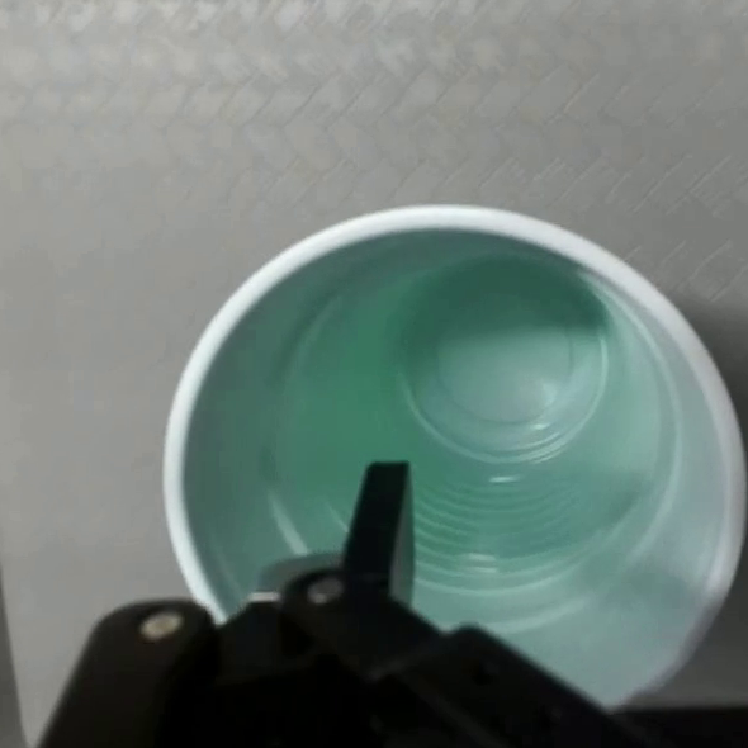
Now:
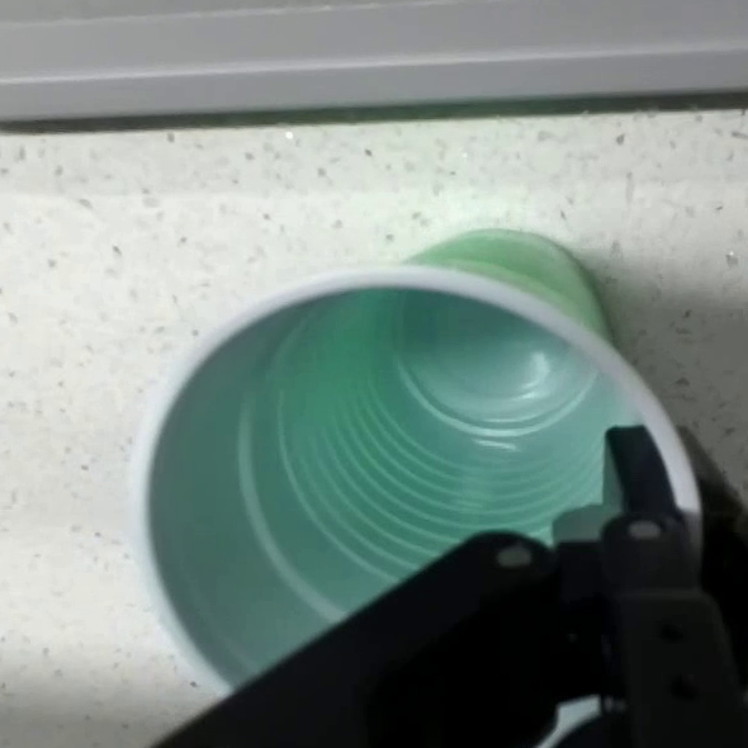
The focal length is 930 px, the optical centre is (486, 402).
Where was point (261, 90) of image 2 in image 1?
out of view
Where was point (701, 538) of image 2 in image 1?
on the gripper
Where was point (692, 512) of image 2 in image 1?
on the gripper
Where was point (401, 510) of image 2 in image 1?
out of view
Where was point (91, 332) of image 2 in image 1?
out of view
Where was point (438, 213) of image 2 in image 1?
out of view
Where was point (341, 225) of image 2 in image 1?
out of view
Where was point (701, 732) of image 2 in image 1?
on the gripper
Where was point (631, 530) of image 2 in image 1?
on the gripper
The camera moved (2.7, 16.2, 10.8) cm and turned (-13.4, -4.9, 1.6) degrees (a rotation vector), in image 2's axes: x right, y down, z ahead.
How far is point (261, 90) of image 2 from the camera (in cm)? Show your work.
In image 1: out of view, so can't triangulate
Depth: about 22.0 cm
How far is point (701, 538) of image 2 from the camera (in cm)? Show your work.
In image 1: it moves with the camera, so can't triangulate
Depth: about 13.7 cm
